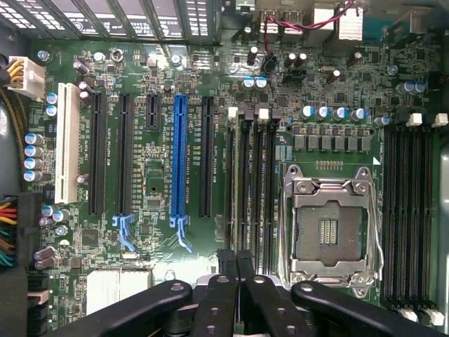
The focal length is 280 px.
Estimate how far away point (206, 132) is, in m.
0.208
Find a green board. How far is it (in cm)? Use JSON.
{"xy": [147, 183], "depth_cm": 21.0}
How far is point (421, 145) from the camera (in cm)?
21.5
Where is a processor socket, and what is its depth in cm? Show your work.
Position in the image: (330, 225)
Opposite edges: (279, 229), (378, 232)
Size in the image = √((378 - 279)² + (232 - 229)²) = 99 px
Actual size ≈ 7.7 cm
Depth = focal length × actual size / size in the image = 280 × 7.7 / 99 = 21.8 cm
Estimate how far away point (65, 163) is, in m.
0.194
